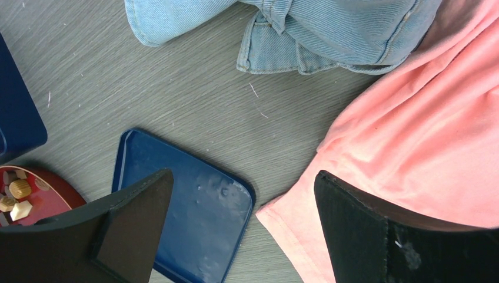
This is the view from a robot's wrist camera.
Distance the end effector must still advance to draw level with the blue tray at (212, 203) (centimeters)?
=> 5.7 centimeters
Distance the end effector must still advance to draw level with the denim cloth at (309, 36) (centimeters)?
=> 8.7 centimeters
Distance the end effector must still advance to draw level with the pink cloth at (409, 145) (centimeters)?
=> 4.6 centimeters
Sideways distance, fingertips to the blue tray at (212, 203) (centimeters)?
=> 3.7 centimeters to the left
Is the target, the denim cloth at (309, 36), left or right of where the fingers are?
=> Right
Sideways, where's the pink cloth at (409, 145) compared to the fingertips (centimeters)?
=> 13.4 centimeters to the right
